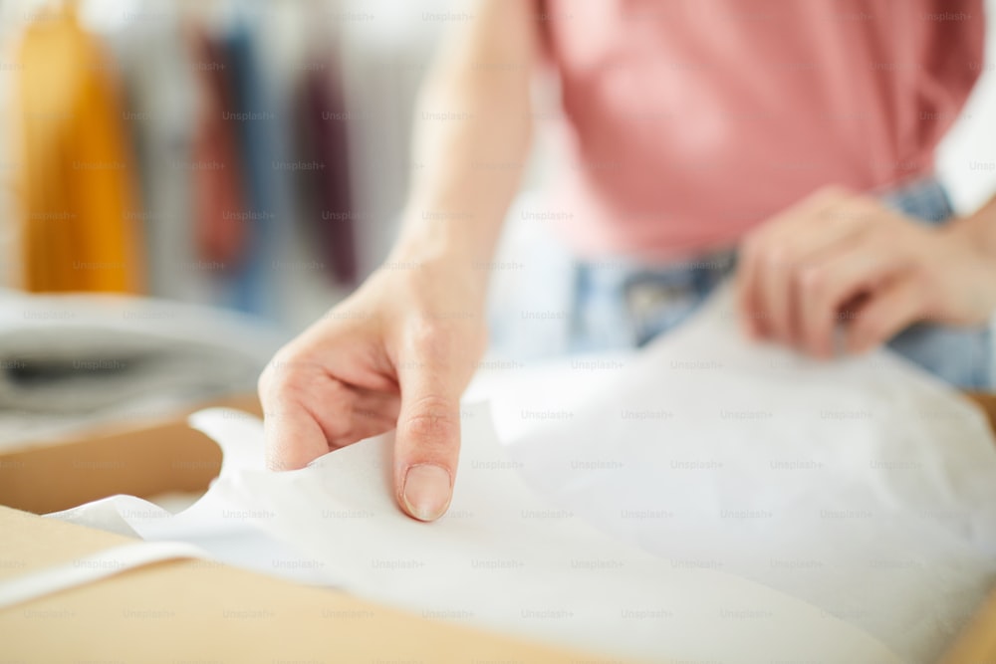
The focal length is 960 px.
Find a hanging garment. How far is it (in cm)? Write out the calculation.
Location: (217, 162)
Endpoints: (205, 33), (223, 268)
Span in the image = sqrt((223 - 205)^2 + (268 - 33)^2) = 236 px
Physical span ≈ 60.0 cm
Distance from the camera = focal length * physical span / span in the image = 960 * 60.0 / 236 = 244.1 cm
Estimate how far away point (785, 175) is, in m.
1.063
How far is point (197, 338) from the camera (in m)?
1.075
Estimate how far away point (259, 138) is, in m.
2.434
